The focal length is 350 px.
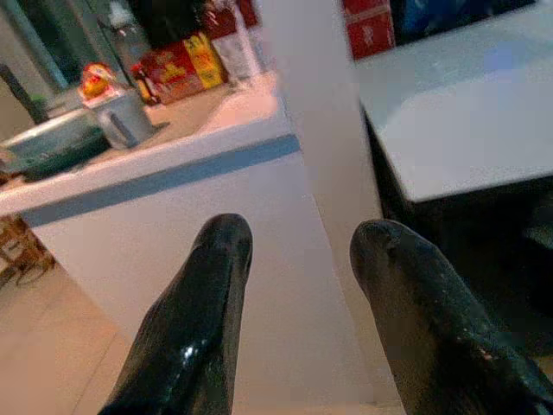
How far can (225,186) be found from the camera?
1.772ft

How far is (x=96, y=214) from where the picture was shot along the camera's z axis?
61.3 centimetres

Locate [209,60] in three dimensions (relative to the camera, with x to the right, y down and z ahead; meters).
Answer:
(-0.152, -0.320, 0.782)

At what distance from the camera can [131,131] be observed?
0.56 m

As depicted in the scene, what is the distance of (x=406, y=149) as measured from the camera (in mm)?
412

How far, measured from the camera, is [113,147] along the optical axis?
0.61 meters

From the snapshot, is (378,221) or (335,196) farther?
(335,196)

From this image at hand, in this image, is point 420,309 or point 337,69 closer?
point 420,309

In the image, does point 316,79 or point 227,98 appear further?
point 227,98

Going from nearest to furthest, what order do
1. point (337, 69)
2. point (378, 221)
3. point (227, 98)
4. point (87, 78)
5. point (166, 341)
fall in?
point (166, 341), point (378, 221), point (337, 69), point (227, 98), point (87, 78)

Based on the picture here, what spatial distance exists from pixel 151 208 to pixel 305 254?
0.889 feet

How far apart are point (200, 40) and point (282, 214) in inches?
18.23

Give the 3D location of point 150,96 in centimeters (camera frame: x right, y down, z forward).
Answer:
(-31.4, -26.4, 86.4)

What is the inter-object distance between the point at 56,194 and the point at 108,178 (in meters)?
0.11

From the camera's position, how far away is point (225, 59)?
769 millimetres

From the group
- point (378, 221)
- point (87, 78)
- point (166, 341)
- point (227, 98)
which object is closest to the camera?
point (166, 341)

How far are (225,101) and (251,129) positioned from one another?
18.4cm

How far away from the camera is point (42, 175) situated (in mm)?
602

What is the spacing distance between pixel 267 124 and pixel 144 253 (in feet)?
1.18

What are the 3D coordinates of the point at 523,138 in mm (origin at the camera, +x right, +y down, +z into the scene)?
(250, -66, 355)

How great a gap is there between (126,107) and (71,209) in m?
0.21

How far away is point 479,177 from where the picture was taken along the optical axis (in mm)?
327

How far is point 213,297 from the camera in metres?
0.06
